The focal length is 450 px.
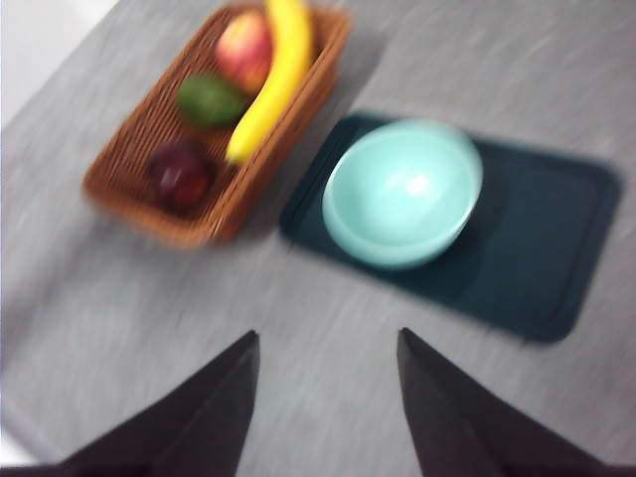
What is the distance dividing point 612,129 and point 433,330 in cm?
23.6

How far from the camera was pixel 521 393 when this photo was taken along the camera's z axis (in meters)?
0.315

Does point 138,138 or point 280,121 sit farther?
point 138,138

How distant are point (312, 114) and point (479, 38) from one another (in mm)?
198

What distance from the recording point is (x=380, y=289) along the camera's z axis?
1.255 feet

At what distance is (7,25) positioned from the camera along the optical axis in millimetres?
652

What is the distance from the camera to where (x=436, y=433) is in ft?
0.296

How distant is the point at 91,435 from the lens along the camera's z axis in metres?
0.397

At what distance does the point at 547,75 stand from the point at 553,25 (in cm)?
7.0

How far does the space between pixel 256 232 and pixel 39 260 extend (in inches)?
10.82

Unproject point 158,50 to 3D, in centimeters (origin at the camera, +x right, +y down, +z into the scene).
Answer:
(-24.6, -27.5, 66.2)

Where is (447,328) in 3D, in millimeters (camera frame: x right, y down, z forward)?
(95, 71, 350)

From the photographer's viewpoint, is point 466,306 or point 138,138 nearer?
point 466,306

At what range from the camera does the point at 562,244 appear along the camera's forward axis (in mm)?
351

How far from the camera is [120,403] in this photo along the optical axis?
1.322 feet

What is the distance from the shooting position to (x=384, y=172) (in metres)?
0.403

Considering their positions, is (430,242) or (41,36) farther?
(41,36)

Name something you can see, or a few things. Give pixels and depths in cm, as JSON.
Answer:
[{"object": "banana", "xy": [270, 83], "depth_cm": 46.2}, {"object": "plum", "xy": [182, 171], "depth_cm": 44.2}, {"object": "basket", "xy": [128, 203], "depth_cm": 45.6}]
